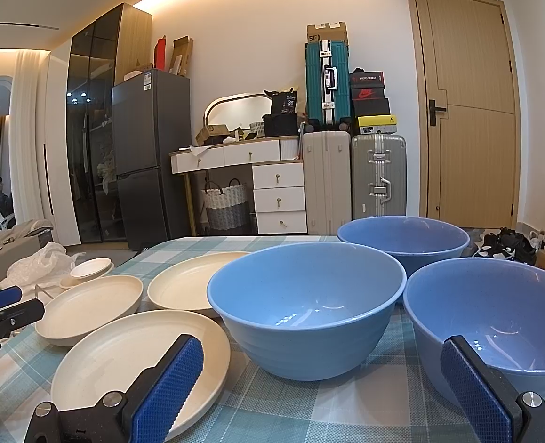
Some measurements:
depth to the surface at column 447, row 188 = 2.24m
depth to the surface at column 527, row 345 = 0.17m
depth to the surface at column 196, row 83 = 2.59m
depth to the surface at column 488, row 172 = 2.08m
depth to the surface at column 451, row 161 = 2.18m
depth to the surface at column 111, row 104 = 2.31m
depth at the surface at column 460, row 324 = 0.23m
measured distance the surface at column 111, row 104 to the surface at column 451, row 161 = 3.18m
